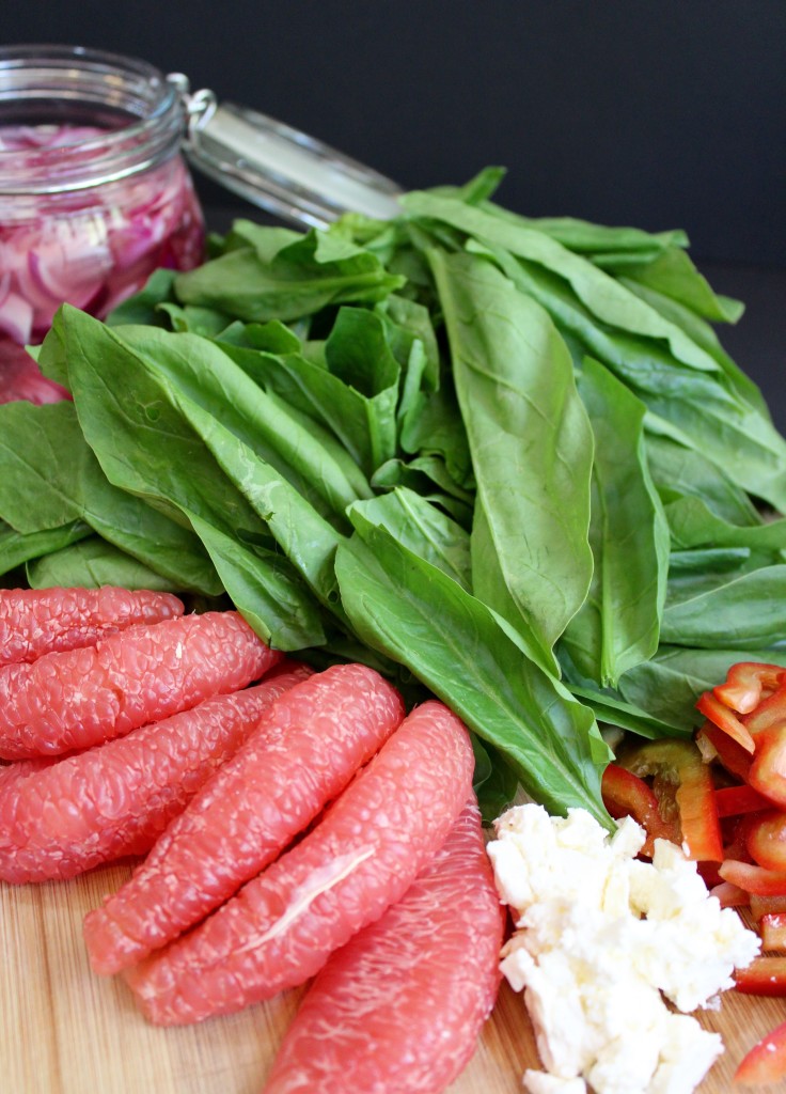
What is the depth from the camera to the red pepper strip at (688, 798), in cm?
41.7
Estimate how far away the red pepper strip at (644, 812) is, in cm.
41.8
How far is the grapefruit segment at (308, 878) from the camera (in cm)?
36.8
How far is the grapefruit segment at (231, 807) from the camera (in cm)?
37.6
